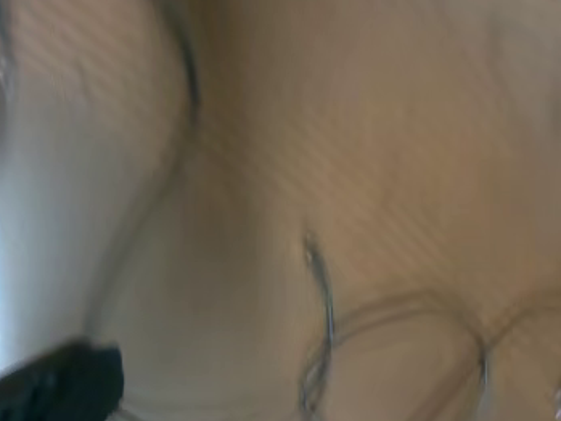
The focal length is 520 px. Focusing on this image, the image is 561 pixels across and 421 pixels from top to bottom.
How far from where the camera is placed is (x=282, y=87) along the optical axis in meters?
0.364

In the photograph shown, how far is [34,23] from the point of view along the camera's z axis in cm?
30.6

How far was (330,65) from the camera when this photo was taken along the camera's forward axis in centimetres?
37.4

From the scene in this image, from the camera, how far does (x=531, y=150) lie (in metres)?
0.463

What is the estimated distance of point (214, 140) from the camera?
1.164 feet

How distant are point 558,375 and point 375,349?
259 mm

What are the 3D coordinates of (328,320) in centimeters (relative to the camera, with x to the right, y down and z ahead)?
(4.0, 8.7, 41.8)

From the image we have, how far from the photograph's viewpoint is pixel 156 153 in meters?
0.344

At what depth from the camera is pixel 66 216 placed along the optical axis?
33.3 cm

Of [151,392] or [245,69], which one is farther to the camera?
[151,392]

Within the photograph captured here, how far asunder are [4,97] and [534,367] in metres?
0.525

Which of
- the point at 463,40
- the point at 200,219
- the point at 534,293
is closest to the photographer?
the point at 200,219

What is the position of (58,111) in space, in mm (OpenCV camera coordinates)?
(-125, -57, 320)

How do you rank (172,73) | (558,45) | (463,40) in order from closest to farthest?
(172,73)
(463,40)
(558,45)

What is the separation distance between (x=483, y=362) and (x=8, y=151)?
433 millimetres

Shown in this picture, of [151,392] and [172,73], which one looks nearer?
[172,73]

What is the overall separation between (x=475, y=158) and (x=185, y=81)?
254mm

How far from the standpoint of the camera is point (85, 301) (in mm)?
347

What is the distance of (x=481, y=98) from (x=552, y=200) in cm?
14.3

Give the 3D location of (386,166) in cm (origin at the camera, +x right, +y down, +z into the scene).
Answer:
(8.5, -3.5, 40.9)

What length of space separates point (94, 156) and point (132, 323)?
0.365 ft

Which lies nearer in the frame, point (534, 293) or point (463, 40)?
point (463, 40)

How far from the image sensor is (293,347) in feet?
1.346
